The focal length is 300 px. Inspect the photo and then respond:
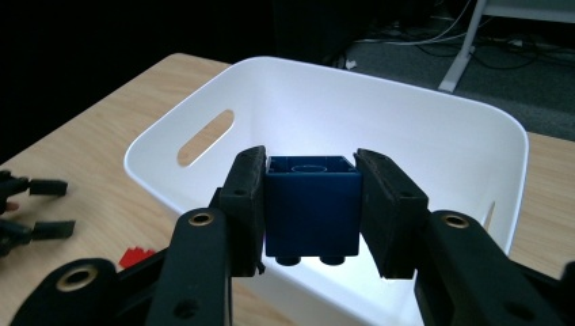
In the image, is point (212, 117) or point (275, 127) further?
point (275, 127)

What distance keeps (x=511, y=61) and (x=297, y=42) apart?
4.036 ft

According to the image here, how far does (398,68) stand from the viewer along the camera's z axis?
174.3 cm

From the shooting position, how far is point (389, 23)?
81.21 inches

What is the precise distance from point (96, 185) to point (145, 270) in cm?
43.5

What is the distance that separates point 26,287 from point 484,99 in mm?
1773

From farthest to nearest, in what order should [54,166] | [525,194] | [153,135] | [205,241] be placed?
[54,166] > [525,194] > [153,135] > [205,241]

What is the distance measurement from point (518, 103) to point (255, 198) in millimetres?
1774

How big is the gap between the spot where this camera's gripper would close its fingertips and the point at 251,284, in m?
0.17

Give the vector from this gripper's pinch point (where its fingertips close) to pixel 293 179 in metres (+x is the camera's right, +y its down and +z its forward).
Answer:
(-0.007, -0.001, -0.017)

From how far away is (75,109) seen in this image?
0.95 metres

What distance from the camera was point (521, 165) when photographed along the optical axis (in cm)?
17.7

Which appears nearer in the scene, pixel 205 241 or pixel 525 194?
pixel 205 241

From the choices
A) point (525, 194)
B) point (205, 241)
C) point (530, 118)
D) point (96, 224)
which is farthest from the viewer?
point (530, 118)

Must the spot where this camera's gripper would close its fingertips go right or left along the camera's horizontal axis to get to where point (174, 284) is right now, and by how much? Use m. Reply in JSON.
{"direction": "left", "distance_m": 0.029}

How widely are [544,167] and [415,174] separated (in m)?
0.19

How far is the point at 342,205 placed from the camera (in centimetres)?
9.7

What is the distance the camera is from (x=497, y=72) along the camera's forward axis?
1598 millimetres

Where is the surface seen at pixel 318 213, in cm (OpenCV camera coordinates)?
(1.0, 1.7, 9.8)

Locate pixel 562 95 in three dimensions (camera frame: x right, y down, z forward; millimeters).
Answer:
(1330, -323, 1415)

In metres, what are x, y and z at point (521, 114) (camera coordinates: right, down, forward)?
(1.092, -0.223, 1.360)

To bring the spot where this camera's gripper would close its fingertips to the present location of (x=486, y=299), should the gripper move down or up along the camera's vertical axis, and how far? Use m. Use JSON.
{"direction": "down", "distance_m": 0.016}

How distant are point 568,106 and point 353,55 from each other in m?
1.13

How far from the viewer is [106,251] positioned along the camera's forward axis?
34.7 centimetres

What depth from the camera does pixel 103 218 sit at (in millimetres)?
384

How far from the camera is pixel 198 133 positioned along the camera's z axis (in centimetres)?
47.3

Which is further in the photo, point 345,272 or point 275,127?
point 275,127
